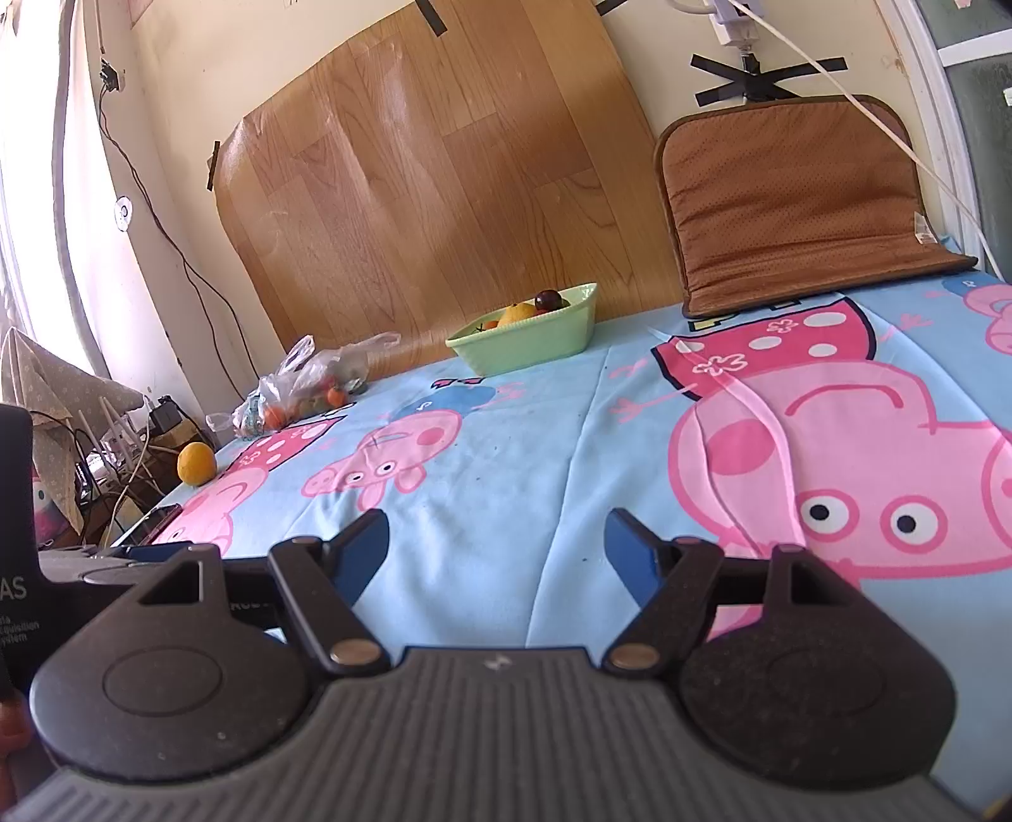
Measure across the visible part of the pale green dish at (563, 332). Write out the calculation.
Actual size ≈ 15.1 cm
Opposite edges: (458, 355), (594, 314)
Size in the image = sqrt((594 - 458)^2 + (355 - 314)^2) = 142 px
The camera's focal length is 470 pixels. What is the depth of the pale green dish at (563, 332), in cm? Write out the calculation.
Distance from the camera = focal length * actual size / size in the image = 470 * 15.1 / 142 = 50.0 cm
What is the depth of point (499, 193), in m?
0.578
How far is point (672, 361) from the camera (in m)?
0.355
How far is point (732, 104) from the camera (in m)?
0.432
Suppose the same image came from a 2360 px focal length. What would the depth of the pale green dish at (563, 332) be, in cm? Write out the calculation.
Distance from the camera = focal length * actual size / size in the image = 2360 * 15.1 / 142 = 251.0 cm
